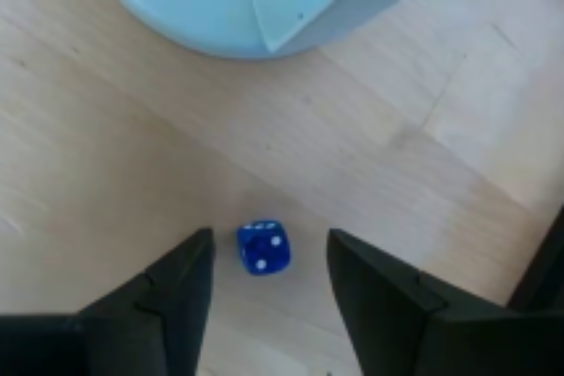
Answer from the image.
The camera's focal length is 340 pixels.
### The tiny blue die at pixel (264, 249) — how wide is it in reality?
about 1.6 cm

